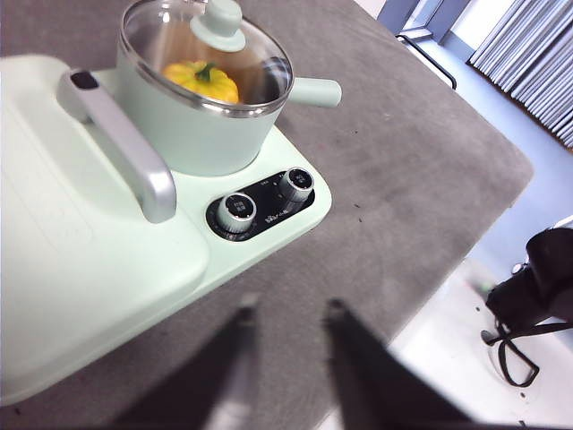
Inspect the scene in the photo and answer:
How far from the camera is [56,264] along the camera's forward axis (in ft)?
0.85

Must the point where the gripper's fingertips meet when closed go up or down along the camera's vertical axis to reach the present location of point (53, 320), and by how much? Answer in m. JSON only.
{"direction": "down", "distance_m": 0.032}

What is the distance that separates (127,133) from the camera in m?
0.30

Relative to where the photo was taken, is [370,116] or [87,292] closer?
[87,292]

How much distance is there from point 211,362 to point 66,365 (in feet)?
0.69

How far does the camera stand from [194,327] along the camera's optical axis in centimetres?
35.8

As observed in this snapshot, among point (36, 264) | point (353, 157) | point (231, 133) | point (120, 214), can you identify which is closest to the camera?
point (36, 264)

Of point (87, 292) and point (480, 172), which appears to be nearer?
point (87, 292)

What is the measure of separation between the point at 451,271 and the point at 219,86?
37.6 cm

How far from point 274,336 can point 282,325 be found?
1.5cm

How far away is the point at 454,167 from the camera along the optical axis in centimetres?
70.3

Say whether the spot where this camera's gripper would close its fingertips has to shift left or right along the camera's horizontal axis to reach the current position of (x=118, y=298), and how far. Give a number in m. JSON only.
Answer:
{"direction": "left", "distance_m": 0.114}

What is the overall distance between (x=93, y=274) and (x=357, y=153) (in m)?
0.44

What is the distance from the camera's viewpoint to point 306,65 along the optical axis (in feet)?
2.31

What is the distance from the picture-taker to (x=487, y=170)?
0.74m

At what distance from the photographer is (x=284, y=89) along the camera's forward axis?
15.05 inches

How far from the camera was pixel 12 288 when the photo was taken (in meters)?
0.24

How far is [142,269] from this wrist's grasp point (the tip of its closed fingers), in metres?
0.19

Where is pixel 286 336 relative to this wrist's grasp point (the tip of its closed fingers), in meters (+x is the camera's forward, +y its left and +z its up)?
(0.266, 0.007, -0.086)

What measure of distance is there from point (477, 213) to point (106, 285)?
1.854ft

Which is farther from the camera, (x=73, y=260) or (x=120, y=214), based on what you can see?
(x=120, y=214)

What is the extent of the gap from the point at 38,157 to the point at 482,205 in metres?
0.62

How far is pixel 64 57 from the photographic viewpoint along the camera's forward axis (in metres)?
0.49

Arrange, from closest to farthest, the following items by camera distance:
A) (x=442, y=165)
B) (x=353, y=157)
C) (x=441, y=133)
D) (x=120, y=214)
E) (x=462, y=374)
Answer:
1. (x=120, y=214)
2. (x=462, y=374)
3. (x=353, y=157)
4. (x=442, y=165)
5. (x=441, y=133)

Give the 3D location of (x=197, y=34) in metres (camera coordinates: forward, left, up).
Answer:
(0.342, 0.080, 0.151)

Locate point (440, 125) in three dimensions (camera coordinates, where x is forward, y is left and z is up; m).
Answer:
(0.771, -0.279, 0.169)

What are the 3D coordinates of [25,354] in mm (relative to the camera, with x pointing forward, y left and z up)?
(228, 150, -78)
